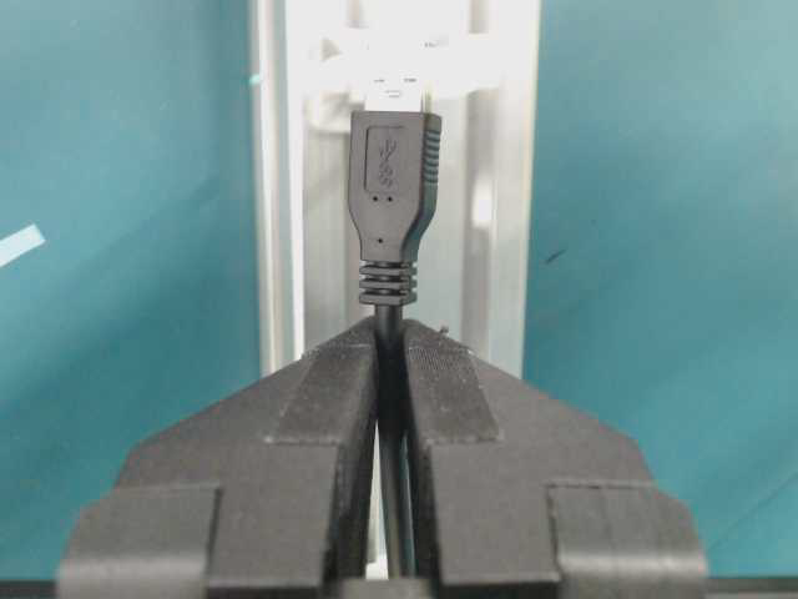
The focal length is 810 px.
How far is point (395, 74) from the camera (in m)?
0.128
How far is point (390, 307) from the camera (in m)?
0.135
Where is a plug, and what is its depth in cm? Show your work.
Location: (394, 146)
Edge pixels: (386, 305), (397, 112)
Size in the image = sqrt((397 - 386)^2 + (305 - 112)^2) = 193 px
Physical size ≈ 3.1 cm
Distance = focal length * physical size / size in the image = 810 * 3.1 / 193 = 13.0 cm
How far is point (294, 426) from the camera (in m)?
0.099
